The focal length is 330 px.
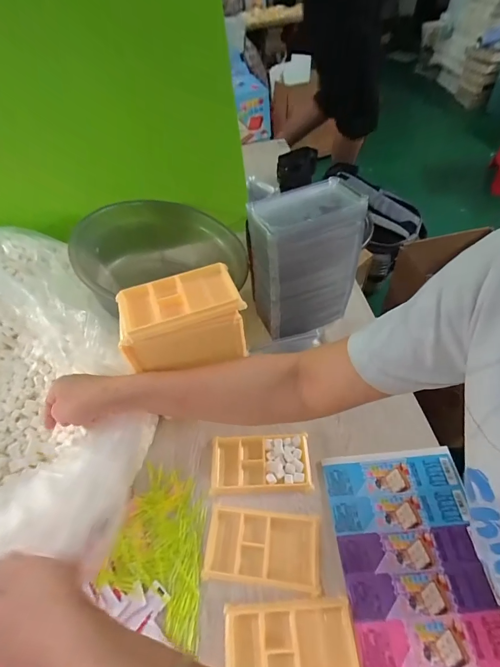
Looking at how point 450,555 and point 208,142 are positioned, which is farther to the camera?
point 208,142

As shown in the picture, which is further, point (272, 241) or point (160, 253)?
point (160, 253)

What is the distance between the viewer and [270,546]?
39.6 centimetres

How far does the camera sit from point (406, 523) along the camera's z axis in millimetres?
405

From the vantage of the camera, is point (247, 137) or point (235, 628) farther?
point (247, 137)

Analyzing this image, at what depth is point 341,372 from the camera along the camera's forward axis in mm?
344

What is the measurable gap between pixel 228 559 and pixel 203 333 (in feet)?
0.89

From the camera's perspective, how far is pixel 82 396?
0.37 metres

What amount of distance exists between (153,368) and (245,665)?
0.32 metres

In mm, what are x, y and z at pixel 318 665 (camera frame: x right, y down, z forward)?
(69, 336, 333)

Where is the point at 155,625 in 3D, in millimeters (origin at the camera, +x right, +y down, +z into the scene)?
(-103, 321, 362)

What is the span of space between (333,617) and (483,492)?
0.753 feet

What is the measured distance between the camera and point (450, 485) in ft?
1.40

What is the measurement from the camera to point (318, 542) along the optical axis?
1.302ft

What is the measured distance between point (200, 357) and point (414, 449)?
327 millimetres

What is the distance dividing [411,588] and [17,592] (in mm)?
382

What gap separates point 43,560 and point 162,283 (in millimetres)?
282

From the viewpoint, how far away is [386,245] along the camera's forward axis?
138.2 centimetres

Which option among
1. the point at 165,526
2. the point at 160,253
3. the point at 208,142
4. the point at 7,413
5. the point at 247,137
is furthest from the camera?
the point at 247,137

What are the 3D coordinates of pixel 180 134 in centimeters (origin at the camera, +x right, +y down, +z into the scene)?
(-11.7, -33.4, 55.2)

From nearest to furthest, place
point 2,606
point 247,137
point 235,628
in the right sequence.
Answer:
point 2,606 → point 235,628 → point 247,137

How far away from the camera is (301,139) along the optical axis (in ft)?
7.57

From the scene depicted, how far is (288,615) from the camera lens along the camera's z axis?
0.36 metres
